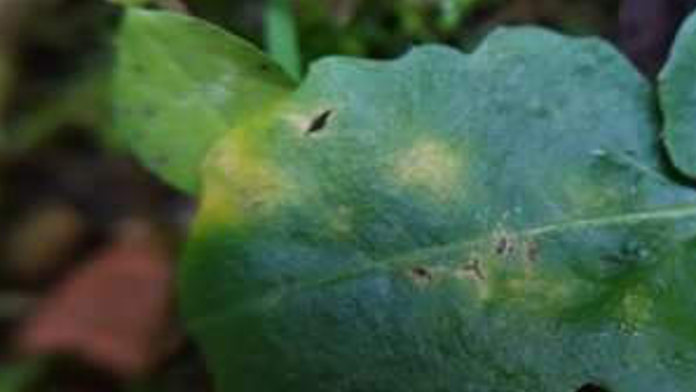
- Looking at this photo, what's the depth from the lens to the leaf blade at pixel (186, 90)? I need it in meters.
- Approx. 0.105 m
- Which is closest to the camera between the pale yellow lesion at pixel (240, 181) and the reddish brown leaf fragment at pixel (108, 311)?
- The pale yellow lesion
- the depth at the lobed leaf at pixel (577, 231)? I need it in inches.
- Approx. 4.1 in
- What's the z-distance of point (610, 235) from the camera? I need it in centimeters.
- Approx. 10.5 cm
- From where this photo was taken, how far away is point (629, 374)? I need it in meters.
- Approx. 0.102 m
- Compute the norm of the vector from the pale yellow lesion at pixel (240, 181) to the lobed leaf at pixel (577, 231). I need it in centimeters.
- Approx. 2.1 cm
